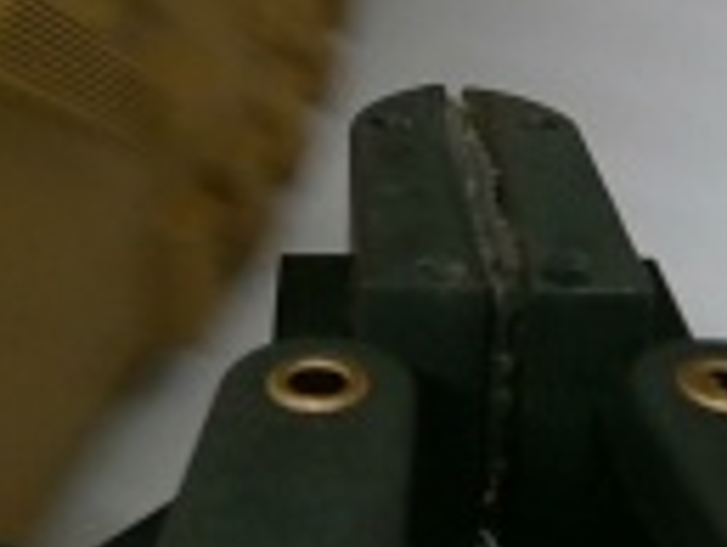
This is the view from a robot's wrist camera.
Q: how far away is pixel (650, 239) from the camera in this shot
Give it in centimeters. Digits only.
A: 20.3
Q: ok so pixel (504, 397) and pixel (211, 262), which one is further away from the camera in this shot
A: pixel (211, 262)
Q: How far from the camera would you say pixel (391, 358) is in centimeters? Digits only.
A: 7.6
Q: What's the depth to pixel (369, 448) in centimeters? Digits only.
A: 6.9
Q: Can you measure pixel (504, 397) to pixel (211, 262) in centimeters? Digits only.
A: 11.7
